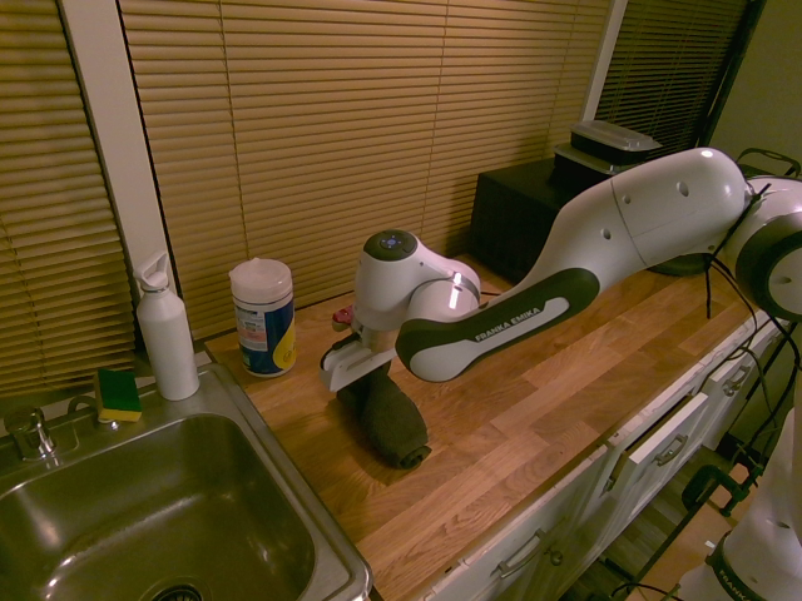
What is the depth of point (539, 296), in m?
0.549
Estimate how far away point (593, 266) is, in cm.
54.1
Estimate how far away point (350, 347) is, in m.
0.751
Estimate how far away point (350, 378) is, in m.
0.784
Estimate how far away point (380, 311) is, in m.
0.689
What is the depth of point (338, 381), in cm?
76.5
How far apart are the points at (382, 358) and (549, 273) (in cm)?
34.9
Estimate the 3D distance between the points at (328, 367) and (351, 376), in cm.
5.0
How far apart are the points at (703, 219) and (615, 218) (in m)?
0.080
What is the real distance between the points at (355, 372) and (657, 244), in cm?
46.0
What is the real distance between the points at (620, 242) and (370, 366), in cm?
42.5
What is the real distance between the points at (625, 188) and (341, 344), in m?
0.426
